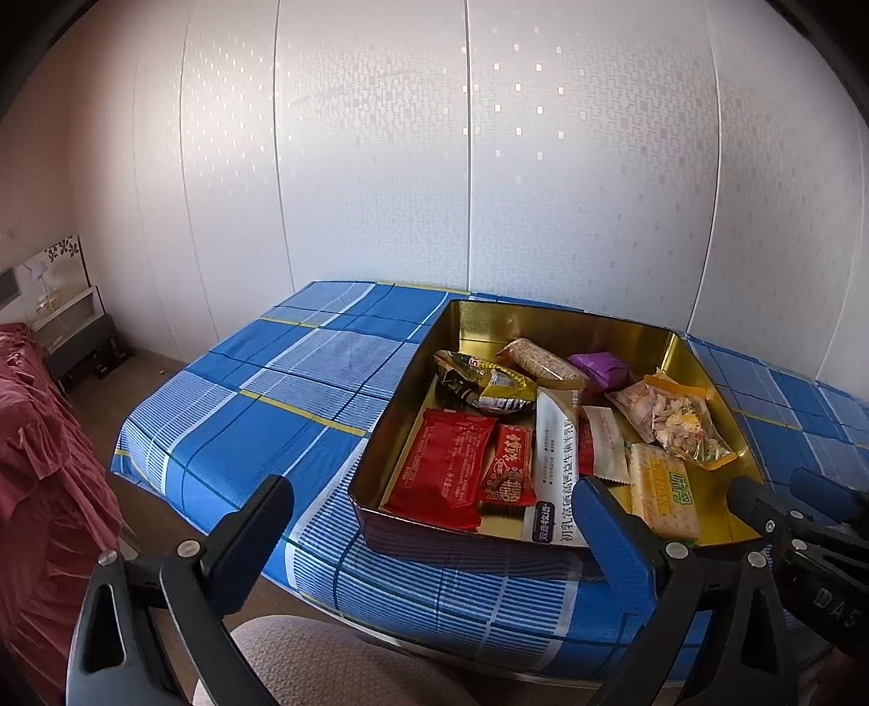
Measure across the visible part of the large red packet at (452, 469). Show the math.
Actual size: about 5.6 cm
Opposite edges: (404, 460), (481, 475)
Size in the image = sqrt((481 - 404)^2 + (475 - 460)^2) = 78 px
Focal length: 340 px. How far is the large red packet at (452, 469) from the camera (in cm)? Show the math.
Depth = focal length * actual size / size in the image = 340 * 5.6 / 78 = 24.4 cm
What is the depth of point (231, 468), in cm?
24.7
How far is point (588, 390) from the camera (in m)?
0.299
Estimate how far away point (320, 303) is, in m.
0.555
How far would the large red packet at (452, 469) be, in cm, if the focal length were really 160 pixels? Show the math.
Depth = focal length * actual size / size in the image = 160 * 5.6 / 78 = 11.5 cm
